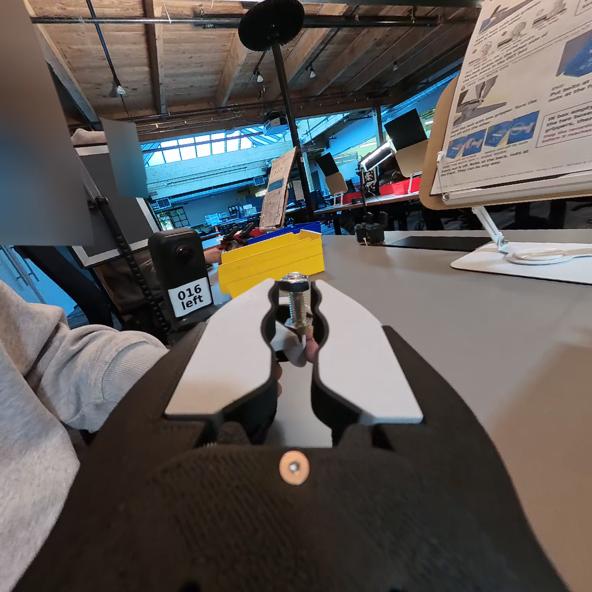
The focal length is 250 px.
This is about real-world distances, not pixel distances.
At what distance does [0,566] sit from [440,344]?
0.414 m

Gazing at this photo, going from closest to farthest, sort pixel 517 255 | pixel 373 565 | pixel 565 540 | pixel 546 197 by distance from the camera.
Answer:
pixel 373 565, pixel 565 540, pixel 546 197, pixel 517 255

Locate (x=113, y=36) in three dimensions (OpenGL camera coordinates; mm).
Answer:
(-2354, 3343, -3200)

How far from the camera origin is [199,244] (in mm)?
241

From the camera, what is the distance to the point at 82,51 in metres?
3.279

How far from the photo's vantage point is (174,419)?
2.48 inches

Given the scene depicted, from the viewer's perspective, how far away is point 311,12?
3501 millimetres

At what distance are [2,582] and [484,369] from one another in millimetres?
406

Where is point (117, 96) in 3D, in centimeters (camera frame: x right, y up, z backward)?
(-308.7, 344.9, -428.4)

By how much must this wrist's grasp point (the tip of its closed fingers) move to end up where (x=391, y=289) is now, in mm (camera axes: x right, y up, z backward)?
(185, 4, -333)

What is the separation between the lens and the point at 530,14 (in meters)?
0.361

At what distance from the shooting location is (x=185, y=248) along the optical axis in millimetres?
232

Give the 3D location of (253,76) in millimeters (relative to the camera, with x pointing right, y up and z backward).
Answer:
(-818, 4237, -4791)

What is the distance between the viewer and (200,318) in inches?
8.64

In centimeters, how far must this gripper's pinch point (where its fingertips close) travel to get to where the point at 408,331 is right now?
25.8

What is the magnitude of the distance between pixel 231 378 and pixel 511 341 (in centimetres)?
33.0

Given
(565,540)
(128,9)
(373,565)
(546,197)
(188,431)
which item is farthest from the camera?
(128,9)

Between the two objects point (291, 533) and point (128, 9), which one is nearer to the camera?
point (291, 533)

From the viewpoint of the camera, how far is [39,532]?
0.187m

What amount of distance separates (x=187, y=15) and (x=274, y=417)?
15.536ft

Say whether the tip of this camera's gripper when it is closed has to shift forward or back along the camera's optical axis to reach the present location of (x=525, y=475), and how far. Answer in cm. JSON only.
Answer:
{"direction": "forward", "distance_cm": 1.9}

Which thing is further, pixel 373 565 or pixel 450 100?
pixel 450 100

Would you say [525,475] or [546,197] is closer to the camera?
[525,475]

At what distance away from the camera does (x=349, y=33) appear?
170.10 inches

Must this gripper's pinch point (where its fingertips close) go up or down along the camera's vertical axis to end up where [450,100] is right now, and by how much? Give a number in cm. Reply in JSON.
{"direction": "up", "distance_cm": 34.7}

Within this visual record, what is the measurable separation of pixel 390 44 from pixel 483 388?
7.112 metres

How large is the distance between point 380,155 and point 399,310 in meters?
2.296
